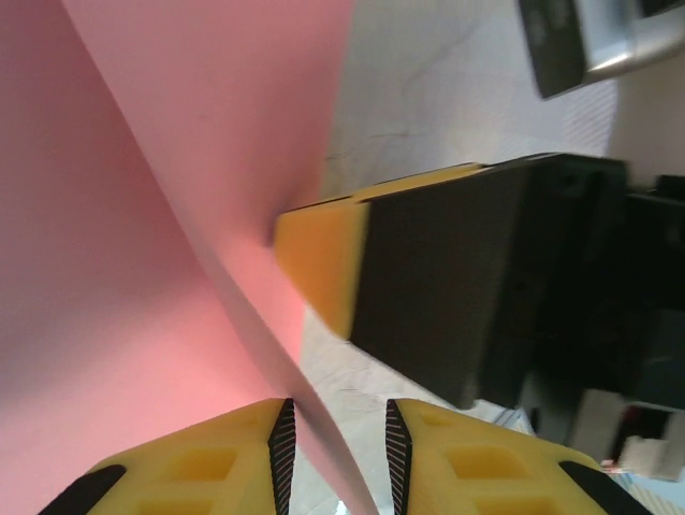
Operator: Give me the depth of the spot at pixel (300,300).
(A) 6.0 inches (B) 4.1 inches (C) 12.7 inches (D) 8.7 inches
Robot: A
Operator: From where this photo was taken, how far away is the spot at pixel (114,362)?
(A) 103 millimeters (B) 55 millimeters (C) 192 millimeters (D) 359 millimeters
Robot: A
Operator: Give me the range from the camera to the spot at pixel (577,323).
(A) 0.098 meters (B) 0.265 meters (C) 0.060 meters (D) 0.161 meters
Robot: A
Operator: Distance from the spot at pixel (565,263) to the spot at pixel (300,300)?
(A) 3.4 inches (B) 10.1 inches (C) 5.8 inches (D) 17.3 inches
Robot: A
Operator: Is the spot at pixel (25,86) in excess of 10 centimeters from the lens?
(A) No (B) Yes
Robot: A
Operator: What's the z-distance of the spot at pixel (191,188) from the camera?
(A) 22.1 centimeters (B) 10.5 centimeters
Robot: B
